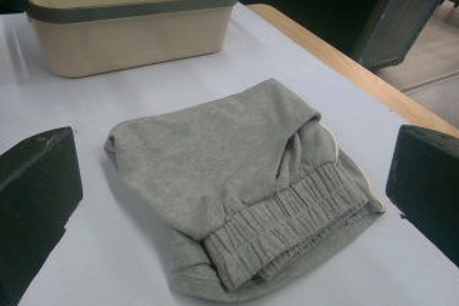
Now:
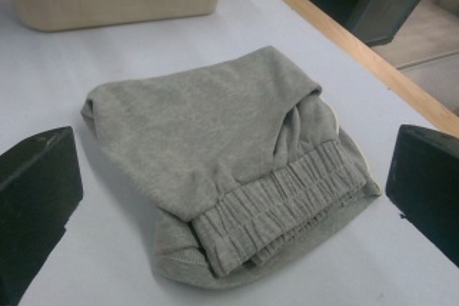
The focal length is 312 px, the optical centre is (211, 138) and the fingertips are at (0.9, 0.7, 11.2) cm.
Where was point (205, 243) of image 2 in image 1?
[215, 260]
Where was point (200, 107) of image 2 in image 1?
[209, 138]
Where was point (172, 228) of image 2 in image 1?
[186, 246]
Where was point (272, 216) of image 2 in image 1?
[276, 234]
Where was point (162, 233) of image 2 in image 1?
[177, 252]
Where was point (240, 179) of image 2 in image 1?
[246, 201]
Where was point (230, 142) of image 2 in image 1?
[238, 168]
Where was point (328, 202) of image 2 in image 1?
[330, 219]
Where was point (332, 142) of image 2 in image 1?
[331, 163]
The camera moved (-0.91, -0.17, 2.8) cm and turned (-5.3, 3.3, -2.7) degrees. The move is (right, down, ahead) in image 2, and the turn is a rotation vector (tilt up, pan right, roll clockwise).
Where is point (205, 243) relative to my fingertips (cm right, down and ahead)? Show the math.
Match in image 1: (215, 260)
Lens distortion: small
Corrected for the turn = (215, 260) rotated by (5.3, -3.3, 2.7) degrees = (192, 228)
Disparity in y = 228 - 243 = -15 px
Pixels from centre = 228 - 138 = 90 px
Depth = (focal length × move down - pixels from centre × move ahead) / disparity = (312 × (-0.17) - 90 × 2.8) / (-15) = (-53.04 - 252) / (-15) = -305.04 / (-15) = 20.3 cm
Right of the camera = (x - centre x) × depth / focal length = (205 - 211) × 20.3 / 312 = -0.4 cm
Down from the camera = (y - centre y) × depth / focal length = (243 - 138) × 20.3 / 312 = 6.8 cm
From the fingertips = (right, down, depth) - fingertips = (-0.4, 6.8, 20.3) - (0.9, 0.7, 11.2) = (-1.3, 6.1, 9.1) cm
Between the fingers? no
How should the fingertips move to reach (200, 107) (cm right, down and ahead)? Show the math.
Match in image 1: (209, 138)
Lens distortion: small
Corrected for the turn = (209, 138) rotated by (5.3, -3.3, 2.7) degrees = (192, 109)
Disparity in x = 192 - 200 = -8 px, too small to triangulate
Depth by eye ≈ 27.7 cm
Right of the camera = (x - centre x) × depth / focal length = (200 - 211) × 27.7 / 312 = -1.0 cm
Down from the camera = (y - centre y) × depth / focal length = (107 - 138) × 27.7 / 312 = -2.8 cm
From the fingertips = (right, down, depth) - fingertips = (-1.0, -2.8, 27.7) - (0.9, 0.7, 11.2) = (-1.9, -3.5, 16.5) cm
Between the fingers? no
